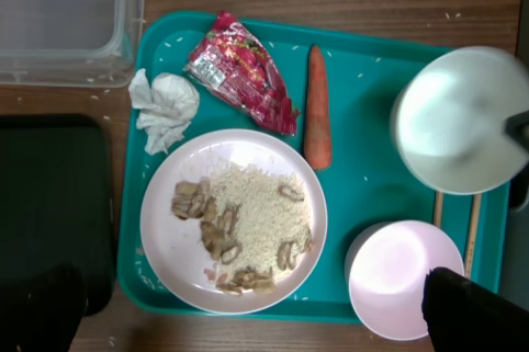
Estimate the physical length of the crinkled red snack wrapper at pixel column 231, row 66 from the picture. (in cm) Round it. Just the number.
11

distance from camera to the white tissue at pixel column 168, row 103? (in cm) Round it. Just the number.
33

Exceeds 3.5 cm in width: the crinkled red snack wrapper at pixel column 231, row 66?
Yes.

